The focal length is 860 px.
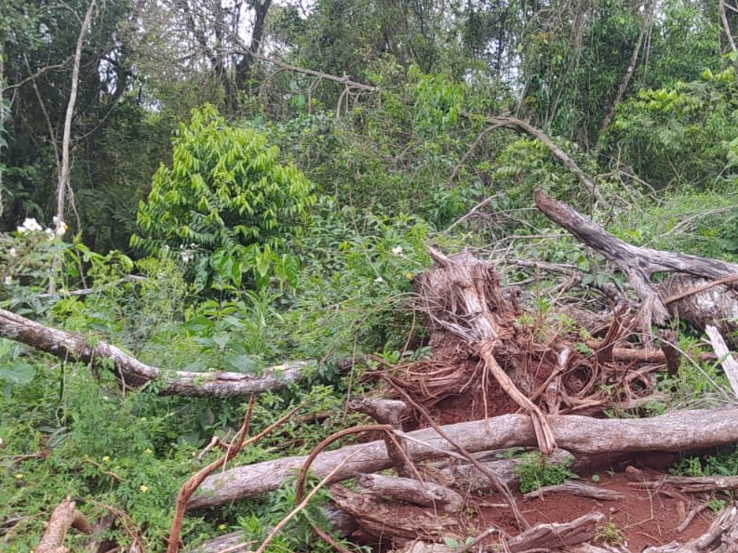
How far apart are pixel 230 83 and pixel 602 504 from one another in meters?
10.1

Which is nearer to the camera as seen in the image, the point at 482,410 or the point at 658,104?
the point at 482,410

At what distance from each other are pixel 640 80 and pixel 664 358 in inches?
249

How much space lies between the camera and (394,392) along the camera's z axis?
4403 mm

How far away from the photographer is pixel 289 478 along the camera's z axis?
368 cm

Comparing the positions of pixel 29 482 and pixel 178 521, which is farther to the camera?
pixel 29 482

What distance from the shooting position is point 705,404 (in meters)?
4.23

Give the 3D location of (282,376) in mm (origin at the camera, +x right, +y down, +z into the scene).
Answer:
(-463, 548, 4637)

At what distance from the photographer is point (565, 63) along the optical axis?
34.2ft

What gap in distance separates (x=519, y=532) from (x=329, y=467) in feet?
2.93

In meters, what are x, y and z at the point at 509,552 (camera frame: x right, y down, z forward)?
(0.47, 0.92, 2.77)

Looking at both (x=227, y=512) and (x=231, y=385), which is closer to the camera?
(x=227, y=512)

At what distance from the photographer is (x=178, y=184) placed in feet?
24.2

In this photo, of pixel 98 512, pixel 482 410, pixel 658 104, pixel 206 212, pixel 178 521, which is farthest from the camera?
pixel 658 104

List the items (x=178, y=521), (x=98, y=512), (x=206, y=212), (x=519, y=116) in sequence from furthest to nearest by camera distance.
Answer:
(x=519, y=116)
(x=206, y=212)
(x=98, y=512)
(x=178, y=521)

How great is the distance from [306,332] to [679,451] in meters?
2.17

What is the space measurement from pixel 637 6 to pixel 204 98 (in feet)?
19.0

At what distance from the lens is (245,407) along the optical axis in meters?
4.59

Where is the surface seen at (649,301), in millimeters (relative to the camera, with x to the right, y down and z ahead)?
(1601, 149, 4881)

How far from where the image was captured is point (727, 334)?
16.3 feet

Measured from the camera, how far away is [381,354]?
4.84 metres

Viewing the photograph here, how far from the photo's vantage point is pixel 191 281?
7075mm

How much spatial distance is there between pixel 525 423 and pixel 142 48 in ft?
33.8
